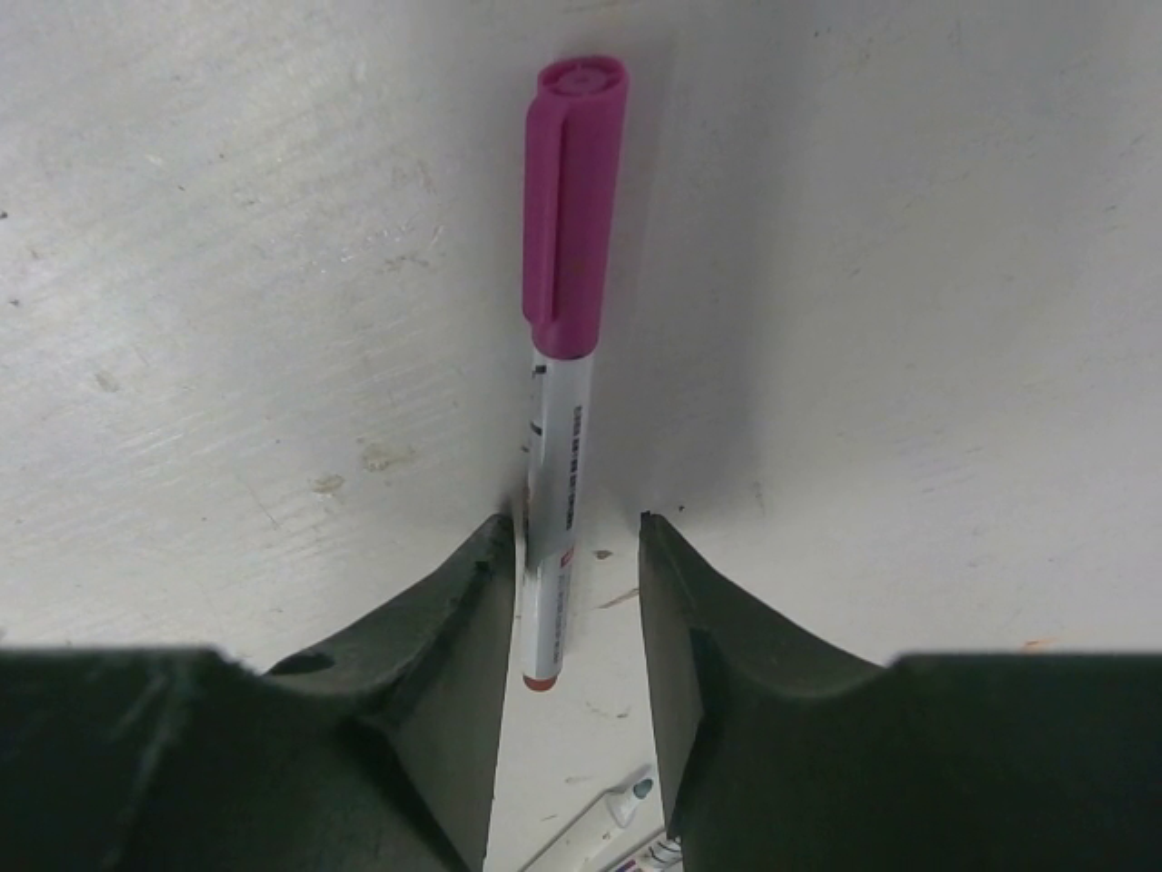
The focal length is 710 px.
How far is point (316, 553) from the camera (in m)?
0.152
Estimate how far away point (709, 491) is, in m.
0.147
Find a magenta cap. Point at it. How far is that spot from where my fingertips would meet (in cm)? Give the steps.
Where the fingertips would meet: pixel (577, 525), depth ~ 14.9 cm
Magenta cap: pixel (578, 104), depth ~ 8.7 cm
Forward = object depth - fingertip depth = 8.7 - 14.9 = -6.2 cm
Right of the fingertips ~ 0.1 cm
Down from the fingertips ~ -5.9 cm
Distance = sqrt(forward**2 + right**2 + down**2) = sqrt((-6.2)**2 + 0.1**2 + (-5.9)**2) = 8.6 cm
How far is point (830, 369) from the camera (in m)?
0.129
